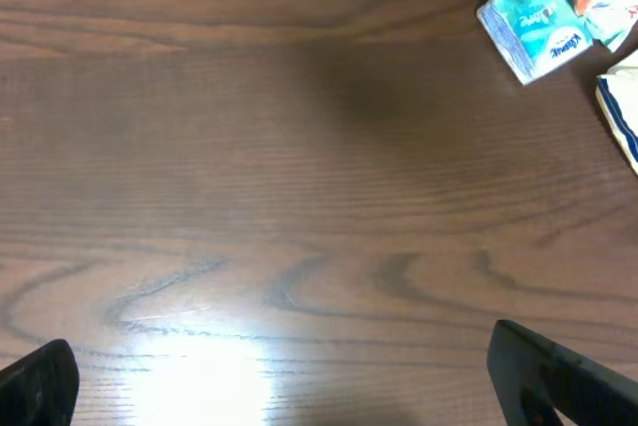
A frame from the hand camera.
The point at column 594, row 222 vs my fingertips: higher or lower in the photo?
The point at column 594, row 222 is higher in the photo.

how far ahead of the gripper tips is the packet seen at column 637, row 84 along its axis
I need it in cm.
Roughly 23.3 centimeters.

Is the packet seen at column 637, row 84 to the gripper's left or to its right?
Right, I think.

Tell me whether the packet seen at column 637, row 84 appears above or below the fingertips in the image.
In the image, the packet seen at column 637, row 84 is above the fingertips.

